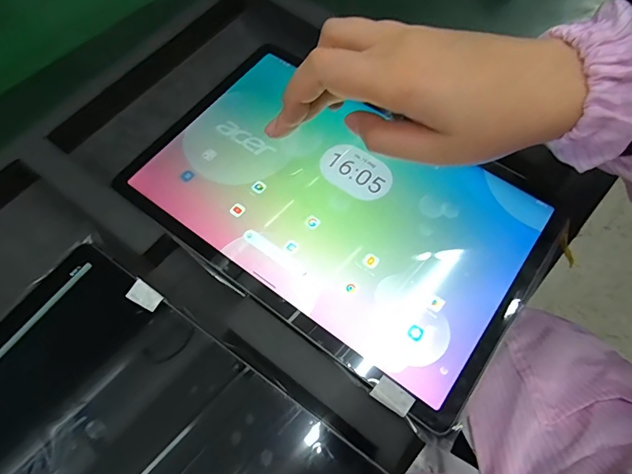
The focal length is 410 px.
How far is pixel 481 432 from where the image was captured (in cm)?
34.2

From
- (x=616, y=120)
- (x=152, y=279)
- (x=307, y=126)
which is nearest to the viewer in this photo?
(x=616, y=120)

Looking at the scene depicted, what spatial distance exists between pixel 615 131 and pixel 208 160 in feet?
0.76

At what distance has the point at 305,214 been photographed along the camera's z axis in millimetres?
261

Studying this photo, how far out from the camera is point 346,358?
224mm

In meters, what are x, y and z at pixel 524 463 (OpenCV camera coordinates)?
(0.160, 0.173, 0.311)

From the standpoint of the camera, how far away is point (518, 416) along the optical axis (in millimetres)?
339

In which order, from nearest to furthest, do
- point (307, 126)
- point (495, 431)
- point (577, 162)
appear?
point (577, 162), point (307, 126), point (495, 431)

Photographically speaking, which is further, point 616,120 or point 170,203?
point 170,203

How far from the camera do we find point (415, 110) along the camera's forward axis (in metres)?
0.19

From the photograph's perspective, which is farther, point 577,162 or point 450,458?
point 450,458

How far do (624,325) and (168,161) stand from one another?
4.087ft

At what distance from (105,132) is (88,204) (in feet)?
0.24

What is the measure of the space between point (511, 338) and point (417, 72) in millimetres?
330

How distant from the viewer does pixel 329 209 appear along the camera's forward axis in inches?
10.32

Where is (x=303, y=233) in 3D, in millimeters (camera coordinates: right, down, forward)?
(-7, -2, 255)

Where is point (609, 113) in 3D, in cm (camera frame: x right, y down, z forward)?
(13.4, -5.7, 18.4)

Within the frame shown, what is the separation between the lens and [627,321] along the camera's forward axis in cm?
107.8

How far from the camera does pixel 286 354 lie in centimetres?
22.6

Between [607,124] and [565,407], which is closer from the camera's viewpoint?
[607,124]

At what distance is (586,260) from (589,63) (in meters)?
1.17

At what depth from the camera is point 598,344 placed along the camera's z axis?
0.42m

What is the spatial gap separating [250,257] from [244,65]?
6.28 inches
